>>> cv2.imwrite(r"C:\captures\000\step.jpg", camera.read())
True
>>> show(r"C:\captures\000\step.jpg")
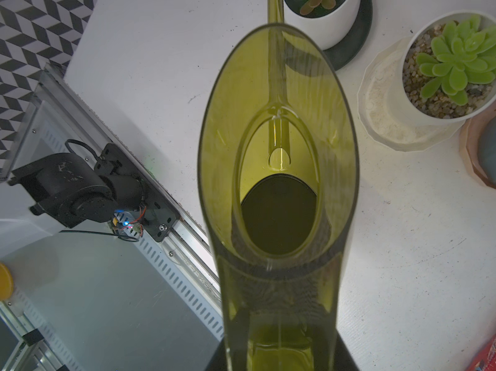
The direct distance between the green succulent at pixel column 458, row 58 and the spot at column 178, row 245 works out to 42.9cm.
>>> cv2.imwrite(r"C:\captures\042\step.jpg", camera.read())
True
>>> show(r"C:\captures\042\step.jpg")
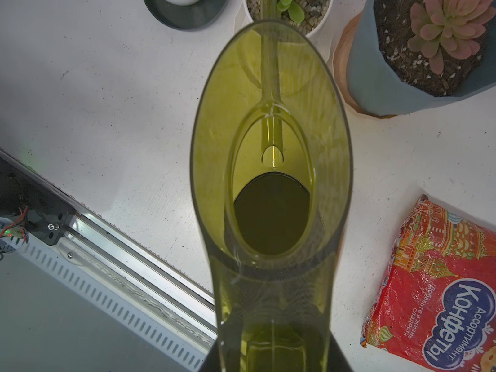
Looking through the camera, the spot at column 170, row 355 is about 33.6cm away.
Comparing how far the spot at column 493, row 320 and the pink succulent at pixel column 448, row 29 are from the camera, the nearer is the pink succulent at pixel column 448, row 29.
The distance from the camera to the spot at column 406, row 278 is 26.5cm.
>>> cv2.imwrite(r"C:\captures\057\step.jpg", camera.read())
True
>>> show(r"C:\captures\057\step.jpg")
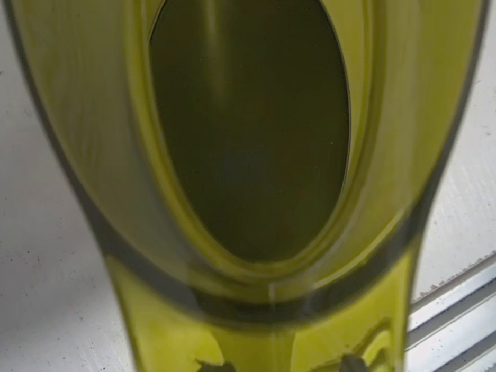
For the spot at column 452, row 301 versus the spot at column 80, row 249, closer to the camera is the spot at column 80, row 249.
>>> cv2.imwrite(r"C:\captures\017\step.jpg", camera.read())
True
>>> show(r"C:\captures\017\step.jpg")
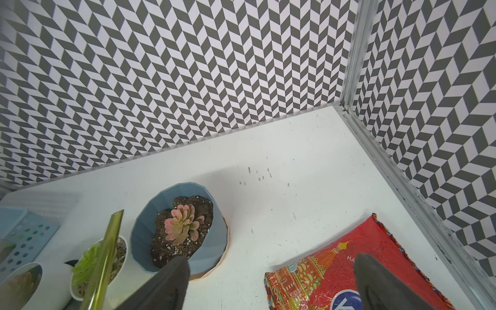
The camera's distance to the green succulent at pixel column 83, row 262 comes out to 27.0cm.
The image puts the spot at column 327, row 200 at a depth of 38.6cm.
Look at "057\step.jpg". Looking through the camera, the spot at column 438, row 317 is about 22.2cm away.
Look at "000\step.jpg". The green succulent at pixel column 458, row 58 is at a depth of 16.5cm.
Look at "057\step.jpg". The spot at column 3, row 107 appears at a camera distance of 17.5cm.
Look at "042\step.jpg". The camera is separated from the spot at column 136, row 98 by 32.3cm.
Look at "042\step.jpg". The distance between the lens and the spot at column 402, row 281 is 26.6cm.
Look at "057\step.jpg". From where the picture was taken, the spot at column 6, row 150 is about 17.6cm away.
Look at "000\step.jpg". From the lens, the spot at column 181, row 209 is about 38.3cm away.
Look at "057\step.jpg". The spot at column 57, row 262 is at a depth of 18.4cm.
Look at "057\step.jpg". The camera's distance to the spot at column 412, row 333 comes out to 21.8cm.
